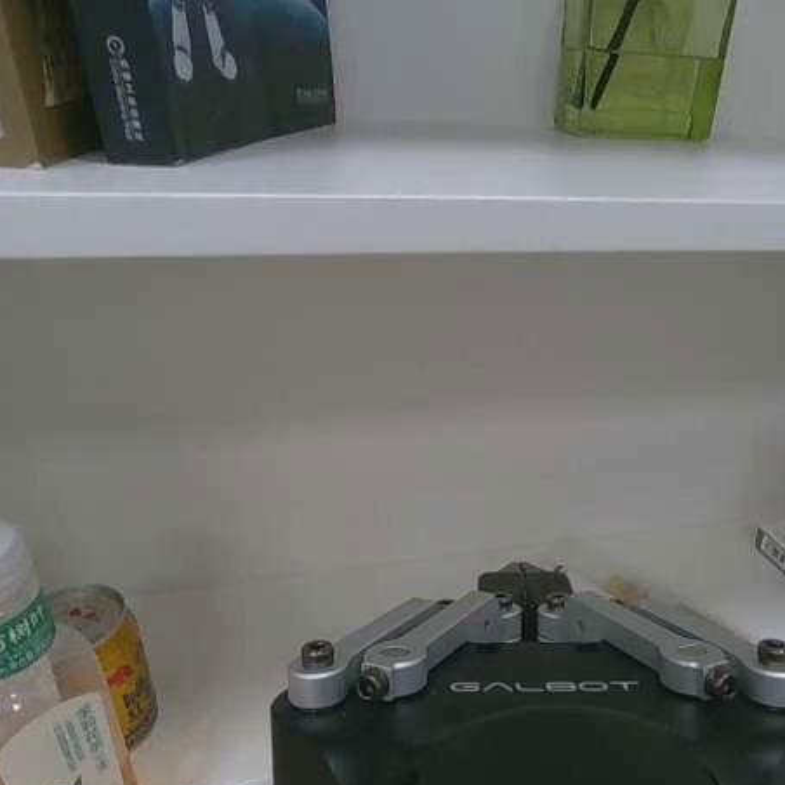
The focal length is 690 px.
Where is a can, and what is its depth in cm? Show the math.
Position in the image: (92, 608)
Endpoints: (78, 587), (154, 721)
Size in the image = √((154 - 78)² + (721 - 587)²) = 154 px
True size ≈ 9.7 cm
Depth = focal length × true size / size in the image = 690 × 9.7 / 154 = 43.5 cm
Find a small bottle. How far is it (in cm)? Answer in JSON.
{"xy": [19, 699], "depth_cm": 28.6}
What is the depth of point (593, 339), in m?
0.53
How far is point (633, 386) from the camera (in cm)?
55.8
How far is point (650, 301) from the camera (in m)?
0.53
